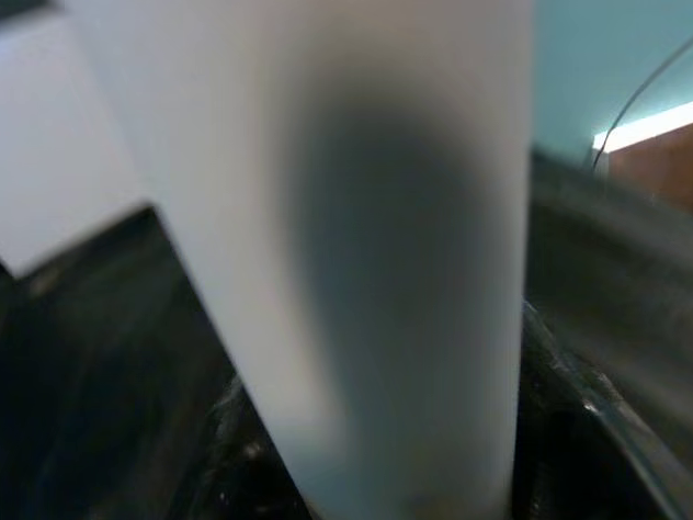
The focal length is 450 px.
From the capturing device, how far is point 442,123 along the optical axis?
0.147 feet

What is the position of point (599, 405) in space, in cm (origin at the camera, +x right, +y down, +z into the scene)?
(3.5, 2.0, 6.1)

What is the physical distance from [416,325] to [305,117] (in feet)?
0.086

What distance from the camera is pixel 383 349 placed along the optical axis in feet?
0.172

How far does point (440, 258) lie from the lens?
0.049 m

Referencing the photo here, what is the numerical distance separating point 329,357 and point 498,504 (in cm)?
3.5

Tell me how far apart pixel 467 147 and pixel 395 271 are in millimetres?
15

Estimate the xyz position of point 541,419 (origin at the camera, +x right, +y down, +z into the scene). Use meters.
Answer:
(0.027, 0.022, 0.063)

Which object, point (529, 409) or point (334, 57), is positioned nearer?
point (334, 57)

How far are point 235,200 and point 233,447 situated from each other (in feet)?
0.118

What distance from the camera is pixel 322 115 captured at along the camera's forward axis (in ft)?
0.139

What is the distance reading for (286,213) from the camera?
1.83 inches

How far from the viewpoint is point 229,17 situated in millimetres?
42

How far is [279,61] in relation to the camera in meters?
0.042

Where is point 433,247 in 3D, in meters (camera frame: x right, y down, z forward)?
(0.009, -0.001, 0.048)

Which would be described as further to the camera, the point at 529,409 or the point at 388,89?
the point at 529,409

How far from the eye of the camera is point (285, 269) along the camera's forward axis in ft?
0.161

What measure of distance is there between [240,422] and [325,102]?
4.6cm

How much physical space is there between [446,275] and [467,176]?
0.011m

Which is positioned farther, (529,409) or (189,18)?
(529,409)

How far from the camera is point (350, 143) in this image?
0.142 ft
